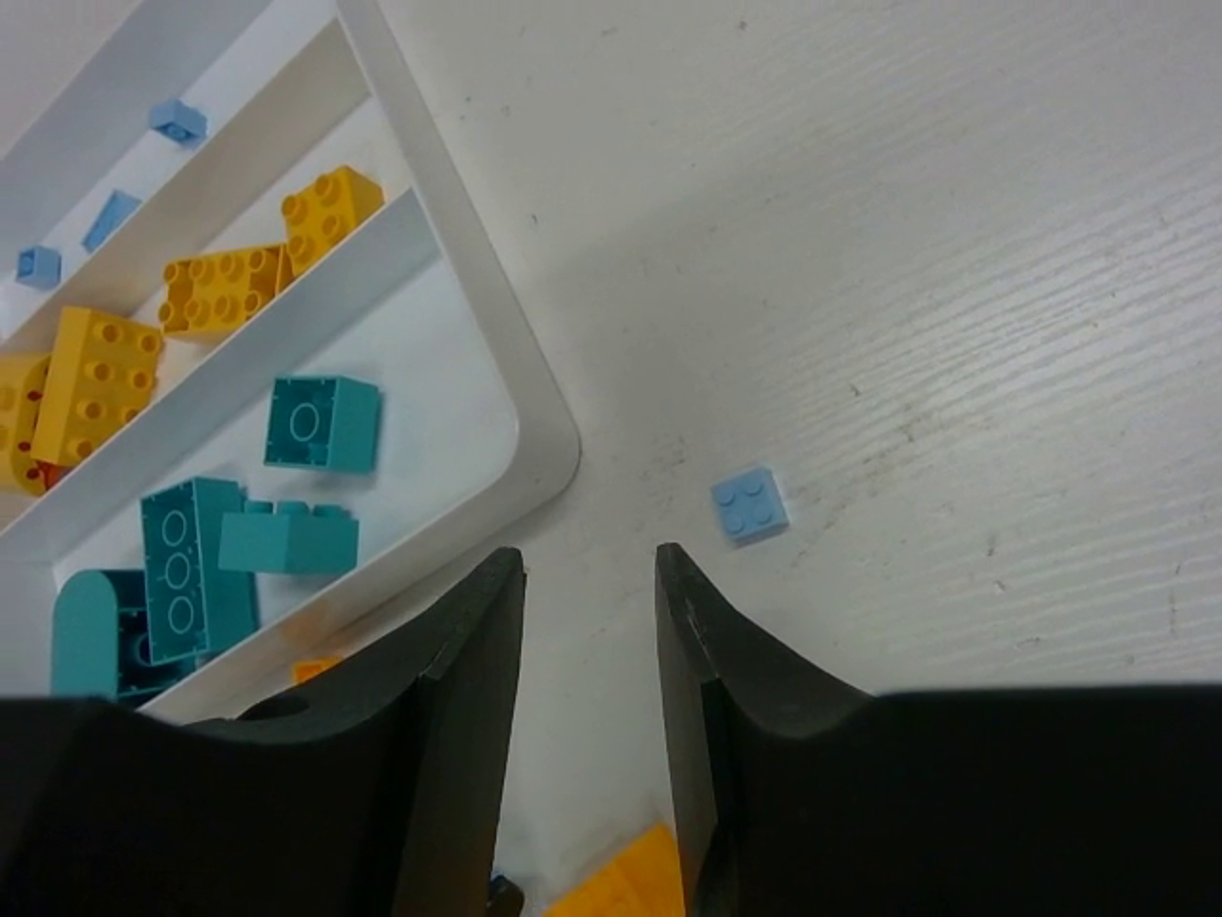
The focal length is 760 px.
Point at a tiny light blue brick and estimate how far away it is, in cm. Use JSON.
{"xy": [749, 505], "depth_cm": 20.2}
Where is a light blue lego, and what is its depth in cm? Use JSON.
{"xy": [201, 602], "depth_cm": 27.2}
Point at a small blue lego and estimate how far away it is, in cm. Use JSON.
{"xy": [180, 123], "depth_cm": 31.9}
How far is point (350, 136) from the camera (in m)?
0.29
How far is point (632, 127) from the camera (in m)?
0.24
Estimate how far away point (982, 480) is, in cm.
18.7
